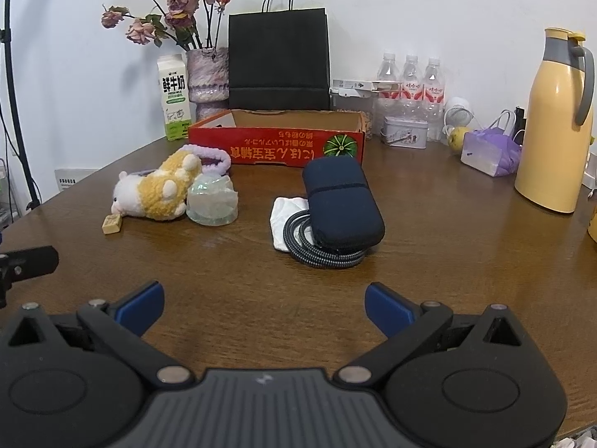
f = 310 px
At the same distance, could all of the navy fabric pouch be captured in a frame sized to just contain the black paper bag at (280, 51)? yes
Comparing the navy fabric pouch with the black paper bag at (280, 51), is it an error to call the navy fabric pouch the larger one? yes
